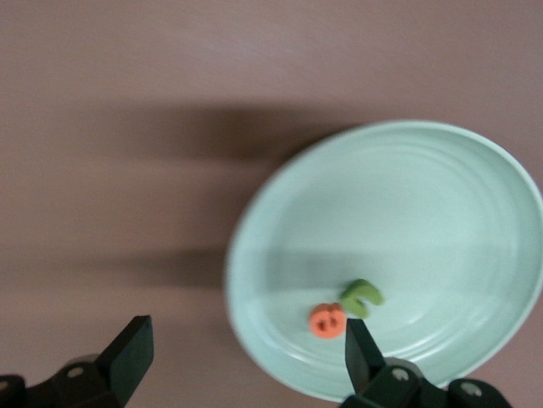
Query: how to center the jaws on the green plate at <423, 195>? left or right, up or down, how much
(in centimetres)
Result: Right: 10.6 cm and up: 6.0 cm
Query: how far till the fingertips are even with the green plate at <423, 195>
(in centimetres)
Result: About 4.8 cm
